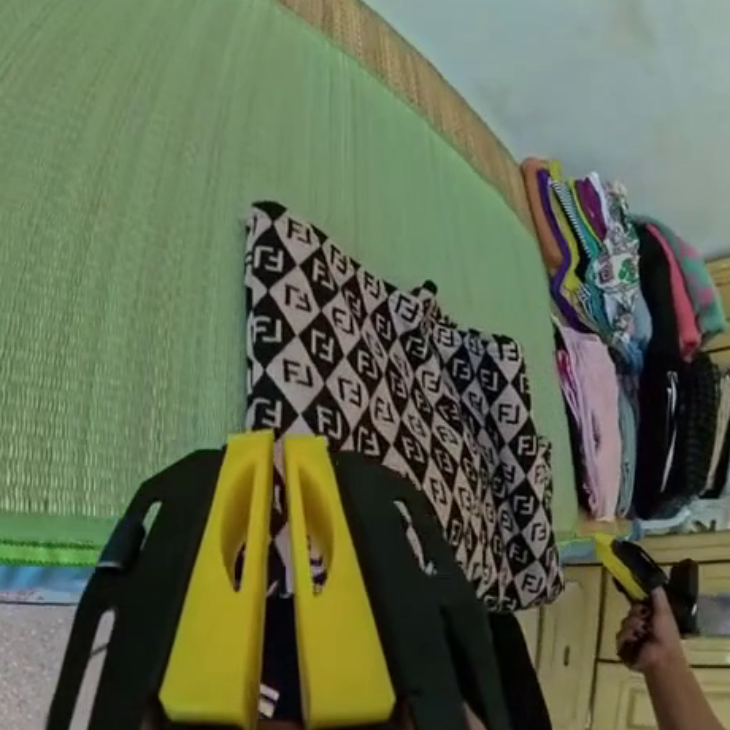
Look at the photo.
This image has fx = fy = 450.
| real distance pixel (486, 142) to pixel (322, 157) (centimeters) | 68.1 |
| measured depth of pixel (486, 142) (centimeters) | 97.5 |
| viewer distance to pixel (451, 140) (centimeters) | 78.8 |
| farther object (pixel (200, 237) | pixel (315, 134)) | pixel (315, 134) |
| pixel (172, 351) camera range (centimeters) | 27.3 |
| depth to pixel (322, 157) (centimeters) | 45.5 |
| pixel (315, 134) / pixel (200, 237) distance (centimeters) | 22.1 |
